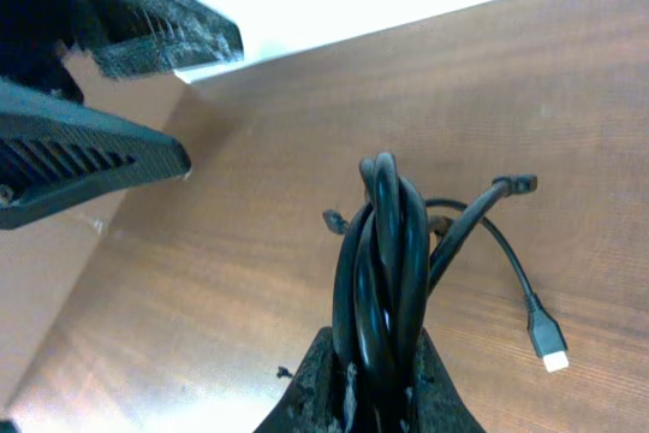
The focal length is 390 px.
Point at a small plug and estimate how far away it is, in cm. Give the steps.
Location: (543, 330)
Endpoints: (530, 337), (559, 327)
Apparent size = sqrt((559 - 530)**2 + (337 - 327)**2) = 31 px
Physical size ~ 2.4 cm
Distance from the camera = focal length * physical size / apparent size = 390 * 2.4 / 31 = 30.2 cm
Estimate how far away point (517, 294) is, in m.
0.336
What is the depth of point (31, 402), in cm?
72.0
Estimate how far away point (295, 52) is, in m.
0.765
